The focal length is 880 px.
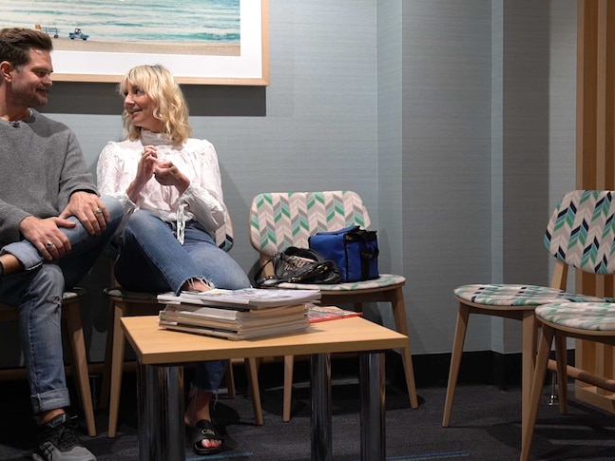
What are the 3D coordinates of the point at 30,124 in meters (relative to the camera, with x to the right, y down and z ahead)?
(-0.98, -0.38, 3.13)

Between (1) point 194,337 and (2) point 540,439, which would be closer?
(1) point 194,337

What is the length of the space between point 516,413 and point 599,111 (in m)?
1.15

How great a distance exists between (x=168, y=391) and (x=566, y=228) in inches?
70.8

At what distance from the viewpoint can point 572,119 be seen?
3.72 metres

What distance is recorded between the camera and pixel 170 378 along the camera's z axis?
1.76 metres

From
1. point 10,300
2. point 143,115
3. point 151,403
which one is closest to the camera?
point 151,403

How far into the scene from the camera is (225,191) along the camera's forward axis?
3705mm

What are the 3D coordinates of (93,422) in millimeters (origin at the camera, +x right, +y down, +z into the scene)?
(-709, 636, 2917)

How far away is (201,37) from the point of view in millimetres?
3613

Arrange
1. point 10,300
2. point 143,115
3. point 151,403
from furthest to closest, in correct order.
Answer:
1. point 143,115
2. point 10,300
3. point 151,403

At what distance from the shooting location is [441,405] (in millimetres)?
3291

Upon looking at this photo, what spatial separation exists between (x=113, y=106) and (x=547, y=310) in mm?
1966

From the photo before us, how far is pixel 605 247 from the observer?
2875mm

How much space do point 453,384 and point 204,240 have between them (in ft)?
3.33

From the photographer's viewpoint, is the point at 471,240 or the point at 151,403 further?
the point at 471,240

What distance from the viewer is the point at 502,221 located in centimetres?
359

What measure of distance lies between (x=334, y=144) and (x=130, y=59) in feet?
3.05

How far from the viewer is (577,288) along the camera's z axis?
3304mm

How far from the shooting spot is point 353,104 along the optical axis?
12.6ft

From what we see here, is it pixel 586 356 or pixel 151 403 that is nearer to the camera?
pixel 151 403

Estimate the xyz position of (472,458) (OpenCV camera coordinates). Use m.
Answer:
(0.50, 0.68, 2.61)

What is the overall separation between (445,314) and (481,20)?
4.06 ft
